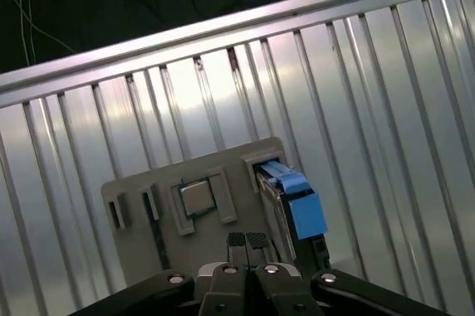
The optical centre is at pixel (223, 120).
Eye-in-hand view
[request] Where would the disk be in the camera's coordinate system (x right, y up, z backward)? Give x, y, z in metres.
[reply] [0.045, -0.053, -0.218]
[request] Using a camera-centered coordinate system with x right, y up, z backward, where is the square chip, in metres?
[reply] [-0.029, -0.084, -0.356]
